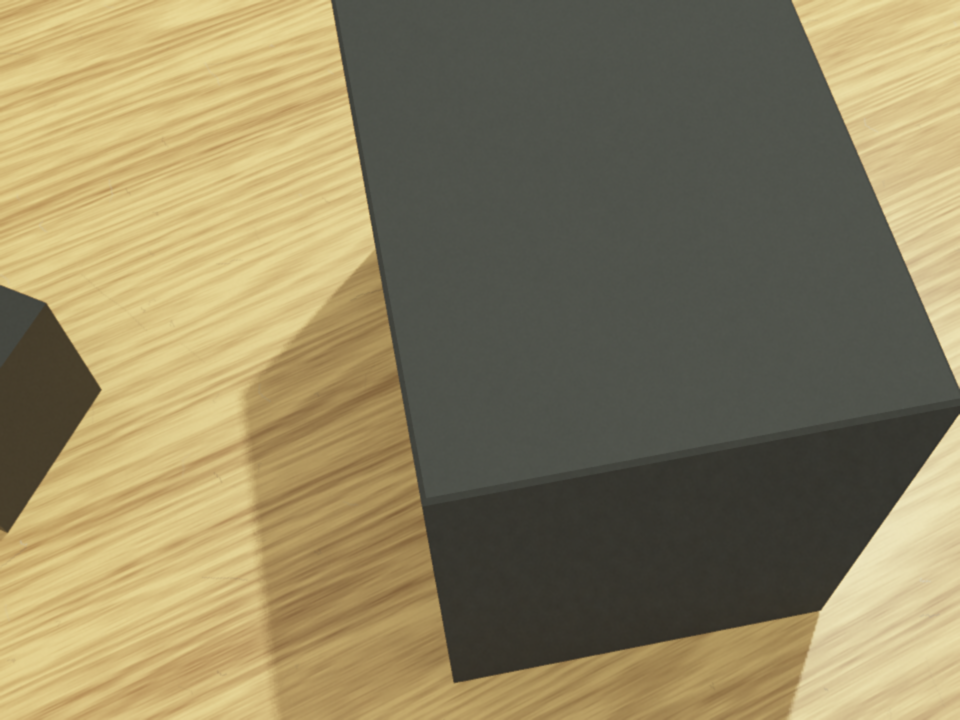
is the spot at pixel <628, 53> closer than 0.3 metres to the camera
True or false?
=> true
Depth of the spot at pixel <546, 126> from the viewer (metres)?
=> I'd say 0.20 metres.
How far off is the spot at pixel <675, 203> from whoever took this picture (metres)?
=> 0.19 metres, roughly.
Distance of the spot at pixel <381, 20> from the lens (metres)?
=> About 0.21 metres from the camera.
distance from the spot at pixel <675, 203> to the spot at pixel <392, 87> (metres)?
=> I'd say 0.05 metres.
